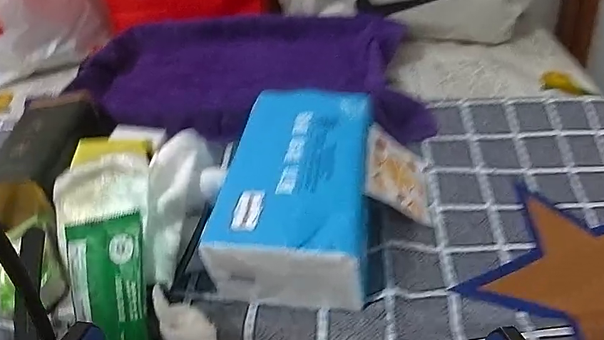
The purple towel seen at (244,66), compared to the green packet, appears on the right side in the image.
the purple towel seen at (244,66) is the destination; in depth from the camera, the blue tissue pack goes farther
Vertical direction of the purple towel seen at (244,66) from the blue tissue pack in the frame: up
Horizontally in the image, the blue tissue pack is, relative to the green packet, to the right.
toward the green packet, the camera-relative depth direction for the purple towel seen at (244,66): closer
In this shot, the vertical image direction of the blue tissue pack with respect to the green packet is up.
